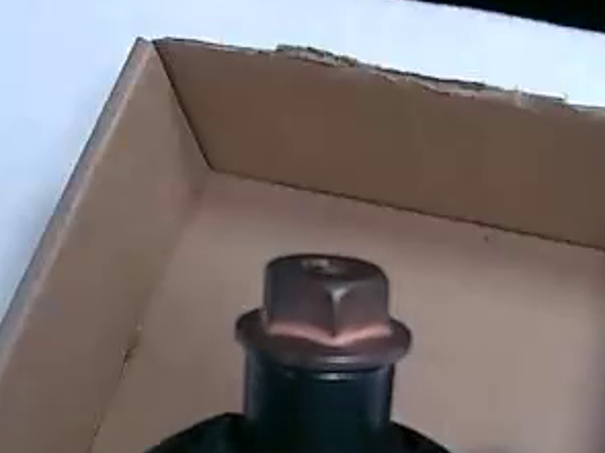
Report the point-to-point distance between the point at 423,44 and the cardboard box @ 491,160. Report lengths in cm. 7.2
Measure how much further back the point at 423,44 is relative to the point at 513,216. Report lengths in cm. 4.4
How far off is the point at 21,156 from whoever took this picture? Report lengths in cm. 27.9
